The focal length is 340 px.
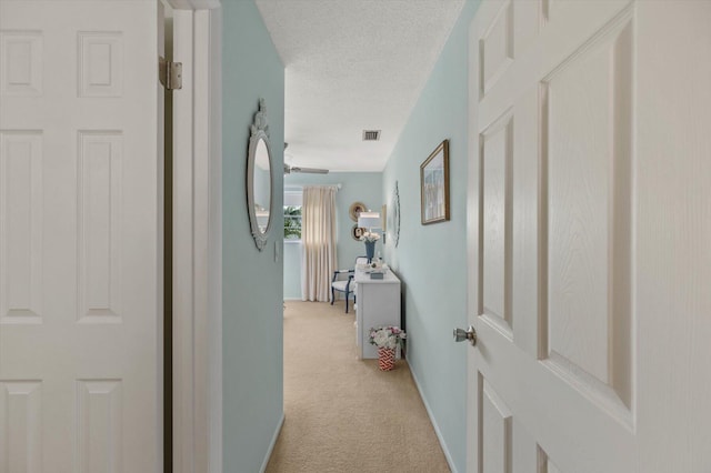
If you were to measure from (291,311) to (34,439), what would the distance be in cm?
459

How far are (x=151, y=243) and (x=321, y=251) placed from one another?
5412 mm

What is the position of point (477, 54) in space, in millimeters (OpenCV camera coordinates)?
(386, -576, 1090)

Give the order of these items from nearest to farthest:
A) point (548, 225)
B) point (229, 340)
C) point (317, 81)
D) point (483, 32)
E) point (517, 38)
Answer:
point (548, 225)
point (517, 38)
point (483, 32)
point (229, 340)
point (317, 81)

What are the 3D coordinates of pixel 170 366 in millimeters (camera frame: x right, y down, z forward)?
(-638, 450, 1186)

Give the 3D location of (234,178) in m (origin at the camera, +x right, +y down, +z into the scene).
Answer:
(-0.49, -0.24, 1.40)

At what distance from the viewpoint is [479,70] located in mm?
1071

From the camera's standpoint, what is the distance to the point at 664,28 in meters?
0.43

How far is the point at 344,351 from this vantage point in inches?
149

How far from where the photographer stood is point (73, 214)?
3.51 ft

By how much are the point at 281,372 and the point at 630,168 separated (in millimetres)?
2255

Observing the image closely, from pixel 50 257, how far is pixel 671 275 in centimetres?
148

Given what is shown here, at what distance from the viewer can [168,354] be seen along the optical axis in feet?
3.84

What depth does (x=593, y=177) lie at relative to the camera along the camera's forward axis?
1.85 feet

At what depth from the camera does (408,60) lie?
227 centimetres

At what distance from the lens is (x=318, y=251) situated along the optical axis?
6484 millimetres

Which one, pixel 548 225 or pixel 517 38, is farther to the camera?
pixel 517 38

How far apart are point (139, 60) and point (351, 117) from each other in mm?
2514

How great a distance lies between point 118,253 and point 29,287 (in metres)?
0.29

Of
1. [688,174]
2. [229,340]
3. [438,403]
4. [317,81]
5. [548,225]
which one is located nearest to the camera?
[688,174]

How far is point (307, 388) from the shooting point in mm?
2859

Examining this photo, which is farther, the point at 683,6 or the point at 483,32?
the point at 483,32
